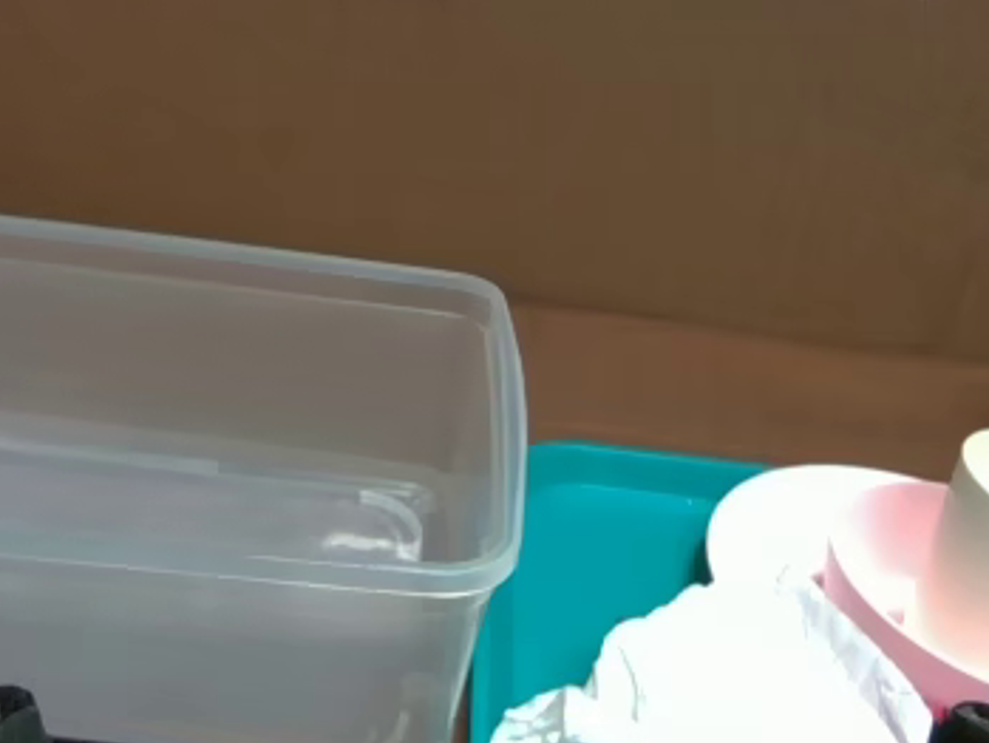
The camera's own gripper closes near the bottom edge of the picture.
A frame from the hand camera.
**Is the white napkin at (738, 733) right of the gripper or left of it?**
right

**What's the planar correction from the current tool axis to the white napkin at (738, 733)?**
7.1 cm to the right, 12.7 cm down

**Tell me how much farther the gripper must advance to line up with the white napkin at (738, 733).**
around 12.7 cm

